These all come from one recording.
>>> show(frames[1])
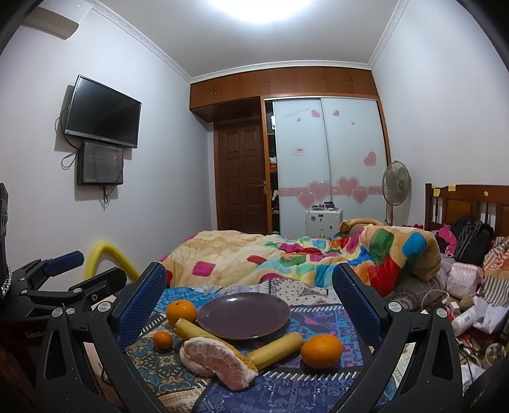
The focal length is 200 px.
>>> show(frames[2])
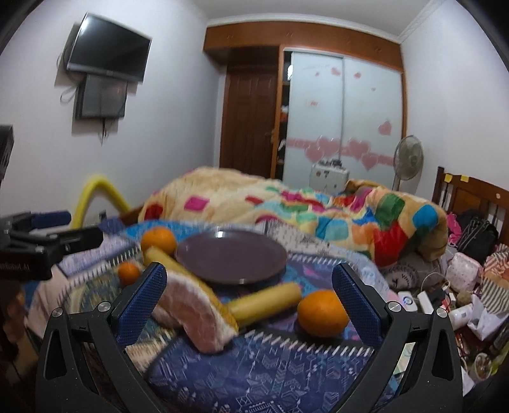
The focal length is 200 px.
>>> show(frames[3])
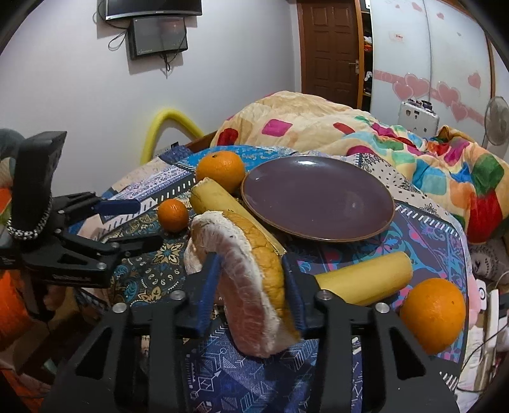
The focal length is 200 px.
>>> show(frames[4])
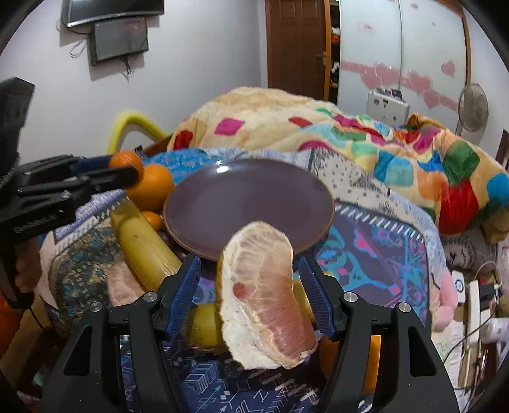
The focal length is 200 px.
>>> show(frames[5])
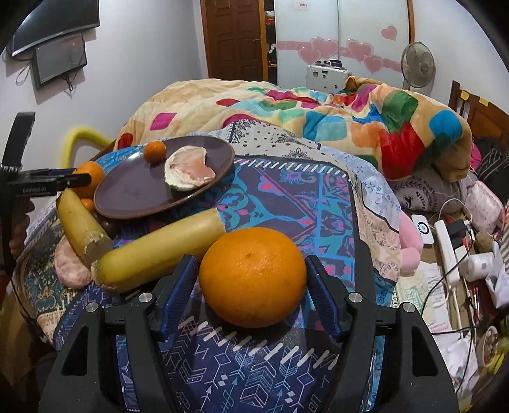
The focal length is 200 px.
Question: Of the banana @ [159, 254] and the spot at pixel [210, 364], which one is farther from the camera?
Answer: the banana @ [159, 254]

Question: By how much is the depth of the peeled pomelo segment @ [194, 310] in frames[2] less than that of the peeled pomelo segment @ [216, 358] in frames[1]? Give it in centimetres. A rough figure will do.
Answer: 4cm

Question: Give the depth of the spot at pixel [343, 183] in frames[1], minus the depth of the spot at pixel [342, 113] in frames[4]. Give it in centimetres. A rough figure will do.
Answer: 125cm

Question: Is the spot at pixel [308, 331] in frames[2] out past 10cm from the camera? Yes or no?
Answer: yes

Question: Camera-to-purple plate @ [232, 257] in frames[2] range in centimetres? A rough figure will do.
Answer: 34cm

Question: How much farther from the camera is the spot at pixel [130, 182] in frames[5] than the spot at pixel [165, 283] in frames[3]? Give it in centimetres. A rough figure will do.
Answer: 8cm

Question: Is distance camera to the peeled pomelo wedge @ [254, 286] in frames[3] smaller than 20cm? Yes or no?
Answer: yes

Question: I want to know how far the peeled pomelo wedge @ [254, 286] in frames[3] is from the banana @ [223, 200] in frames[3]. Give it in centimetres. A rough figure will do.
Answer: 9cm

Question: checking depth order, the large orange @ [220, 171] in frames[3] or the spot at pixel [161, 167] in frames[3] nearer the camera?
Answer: the large orange @ [220, 171] in frames[3]

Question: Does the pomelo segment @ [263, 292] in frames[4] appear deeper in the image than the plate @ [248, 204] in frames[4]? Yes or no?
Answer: no

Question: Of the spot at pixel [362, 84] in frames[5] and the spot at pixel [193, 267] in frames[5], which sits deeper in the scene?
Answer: the spot at pixel [362, 84] in frames[5]

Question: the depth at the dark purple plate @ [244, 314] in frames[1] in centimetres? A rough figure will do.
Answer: 39cm

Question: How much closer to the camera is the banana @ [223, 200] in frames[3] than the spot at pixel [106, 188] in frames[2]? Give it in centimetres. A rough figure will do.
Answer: 97cm

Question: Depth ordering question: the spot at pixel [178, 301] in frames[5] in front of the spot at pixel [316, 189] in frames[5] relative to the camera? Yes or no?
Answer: yes

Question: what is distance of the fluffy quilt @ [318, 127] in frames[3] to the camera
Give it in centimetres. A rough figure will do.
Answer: 55cm

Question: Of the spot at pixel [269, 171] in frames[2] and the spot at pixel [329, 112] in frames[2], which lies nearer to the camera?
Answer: the spot at pixel [329, 112] in frames[2]

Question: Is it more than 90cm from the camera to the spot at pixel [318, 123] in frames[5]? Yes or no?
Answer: no

